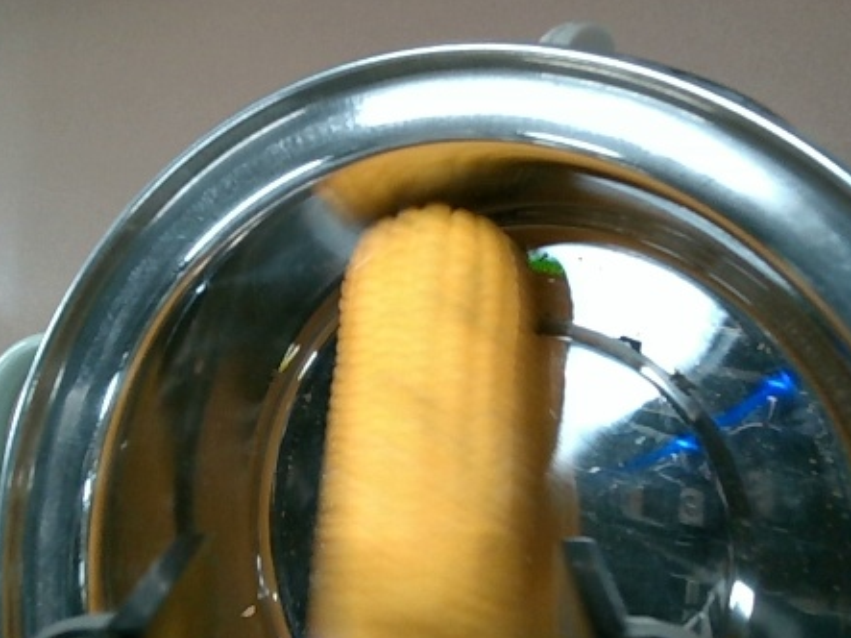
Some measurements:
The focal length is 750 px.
<question>What planar nudge makes the fingers point straight at the corn?
A) right 0.01 meters; down 0.02 meters B) right 0.01 meters; up 0.02 meters</question>
<answer>B)</answer>
